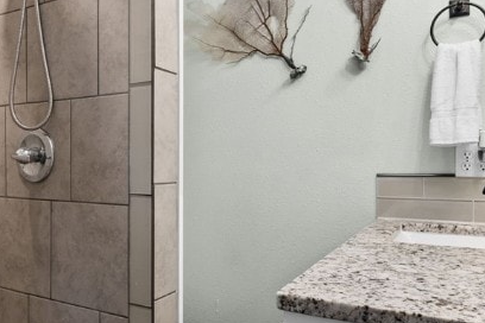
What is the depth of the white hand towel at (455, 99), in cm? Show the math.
Edge pixels: (455, 42), (455, 146)
Actual span ≈ 36.9 cm
Span in the image = 146 - 42 = 104 px
Focal length ≈ 450 px
Distance from the camera = focal length × actual span / span in the image = 450 × 36.9 / 104 = 159.7 cm
